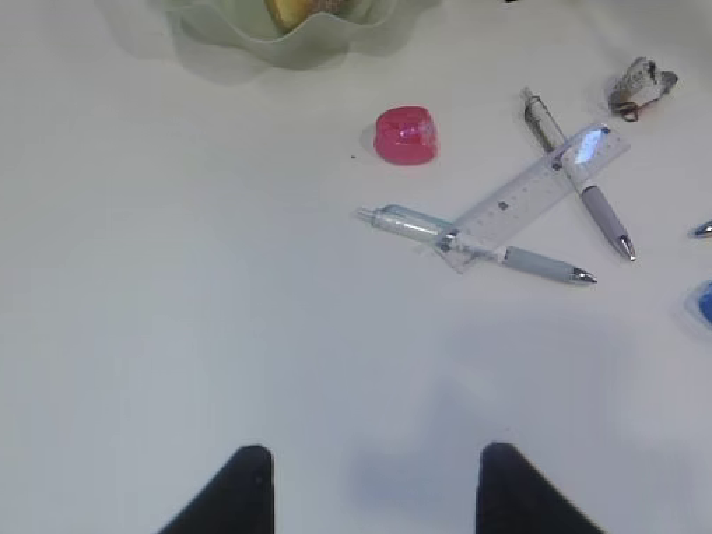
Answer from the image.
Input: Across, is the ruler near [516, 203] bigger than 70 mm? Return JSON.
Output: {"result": false}
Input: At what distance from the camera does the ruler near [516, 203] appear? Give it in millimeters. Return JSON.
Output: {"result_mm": 432}
